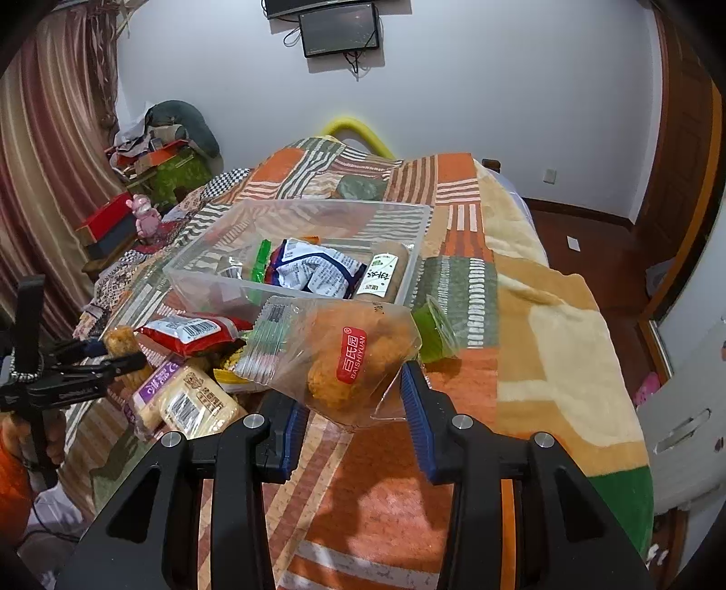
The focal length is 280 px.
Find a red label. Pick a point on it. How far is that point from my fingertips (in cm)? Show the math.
Where the fingertips would meet: pixel (356, 379), depth ≈ 12.9 cm
Red label: pixel (351, 354), depth ≈ 9.9 cm
Forward = object depth − fingertip depth = 9.9 − 12.9 = -3.0 cm
Right of the fingertips ≈ -0.2 cm
Down from the fingertips ≈ -1.8 cm
Straight-line distance = √(forward² + right² + down²) = √((-3.0)² + (-0.2)² + (-1.8)²) = 3.5 cm
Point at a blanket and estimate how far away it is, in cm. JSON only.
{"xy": [401, 507], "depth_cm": 13.4}
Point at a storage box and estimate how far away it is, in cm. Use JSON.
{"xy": [408, 272], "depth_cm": 20.5}
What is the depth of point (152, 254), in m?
0.831
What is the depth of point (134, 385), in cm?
20.7
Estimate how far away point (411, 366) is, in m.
0.109
